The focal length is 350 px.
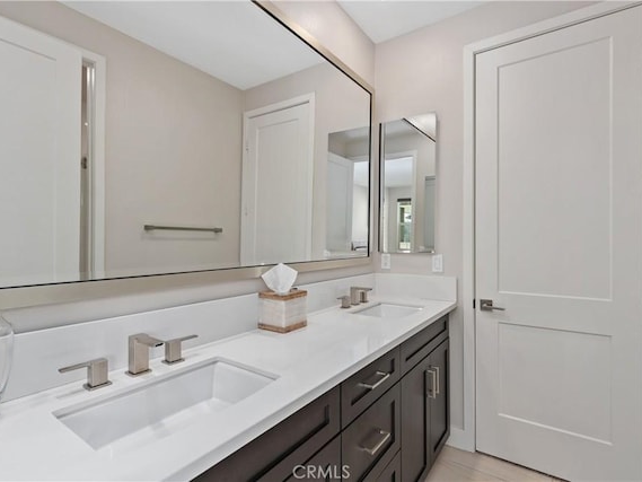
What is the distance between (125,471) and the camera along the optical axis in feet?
1.94

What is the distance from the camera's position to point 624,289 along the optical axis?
1638 millimetres

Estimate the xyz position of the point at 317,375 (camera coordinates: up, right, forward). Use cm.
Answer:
(-37, -1, 99)

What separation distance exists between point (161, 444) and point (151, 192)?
0.78 m

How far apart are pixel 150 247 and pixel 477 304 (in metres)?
1.76

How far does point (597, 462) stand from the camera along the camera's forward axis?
1709mm

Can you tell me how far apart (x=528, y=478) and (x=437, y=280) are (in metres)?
1.13

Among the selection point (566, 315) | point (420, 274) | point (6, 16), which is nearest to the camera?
point (6, 16)

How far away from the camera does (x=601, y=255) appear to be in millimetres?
1698

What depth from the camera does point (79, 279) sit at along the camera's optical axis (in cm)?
100

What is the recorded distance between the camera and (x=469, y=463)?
1.94 meters

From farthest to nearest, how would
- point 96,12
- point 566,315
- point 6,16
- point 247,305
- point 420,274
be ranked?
point 420,274, point 566,315, point 247,305, point 96,12, point 6,16

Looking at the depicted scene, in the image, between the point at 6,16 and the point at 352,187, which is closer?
the point at 6,16

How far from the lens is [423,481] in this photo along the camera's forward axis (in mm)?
1720

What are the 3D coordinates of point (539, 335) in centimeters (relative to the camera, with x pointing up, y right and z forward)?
(-51, 119, 187)

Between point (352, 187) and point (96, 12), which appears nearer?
point (96, 12)

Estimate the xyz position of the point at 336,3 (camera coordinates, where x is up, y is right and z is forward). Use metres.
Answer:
(1.40, 0.10, 2.09)

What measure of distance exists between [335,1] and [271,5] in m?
0.68

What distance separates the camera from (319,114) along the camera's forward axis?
6.51 feet

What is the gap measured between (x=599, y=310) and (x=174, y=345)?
6.34 feet

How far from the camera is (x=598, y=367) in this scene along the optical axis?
171 cm

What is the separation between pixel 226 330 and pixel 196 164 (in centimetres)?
63

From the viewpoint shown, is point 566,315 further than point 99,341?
Yes
